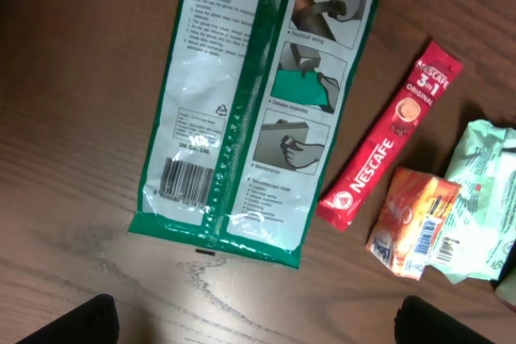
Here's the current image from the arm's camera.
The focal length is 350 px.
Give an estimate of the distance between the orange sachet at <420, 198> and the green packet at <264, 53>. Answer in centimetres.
14.7 cm.
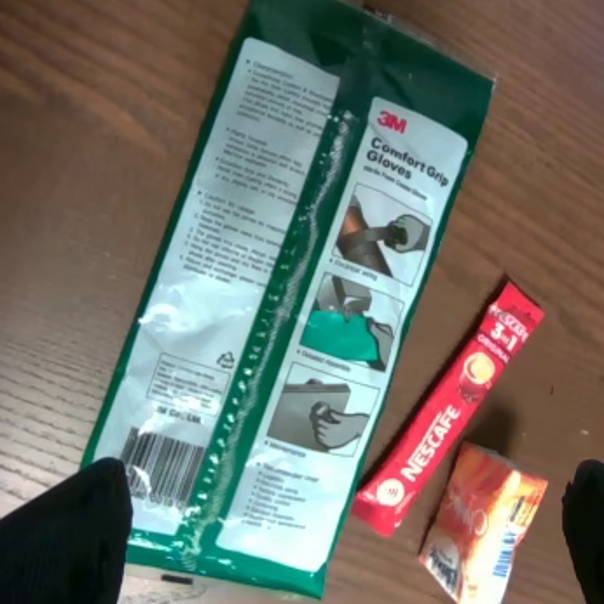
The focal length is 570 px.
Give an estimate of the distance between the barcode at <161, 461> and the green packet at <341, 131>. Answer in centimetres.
18.2 cm.
